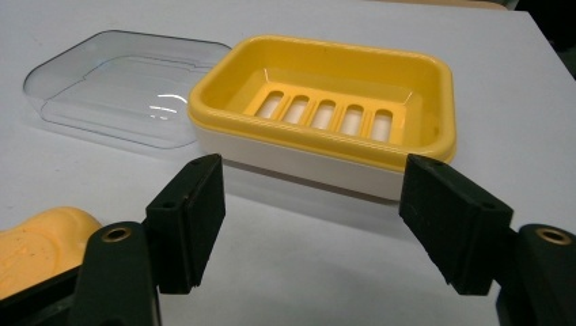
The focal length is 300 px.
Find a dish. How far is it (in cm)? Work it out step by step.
Location: (306, 146)
Edge pixels: (191, 93), (455, 134)
Apparent size = √((455 − 191)² + (134 − 93)²) = 267 px
True size ≈ 12.6 cm
Depth = focal length × true size / apparent size = 300 × 12.6 / 267 = 14.2 cm
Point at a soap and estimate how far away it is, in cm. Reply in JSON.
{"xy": [34, 245], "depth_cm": 9.5}
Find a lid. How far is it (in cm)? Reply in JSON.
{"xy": [116, 87], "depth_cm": 22.5}
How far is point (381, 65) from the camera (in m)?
0.179
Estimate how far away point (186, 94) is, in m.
0.216
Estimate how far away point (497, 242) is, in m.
0.066
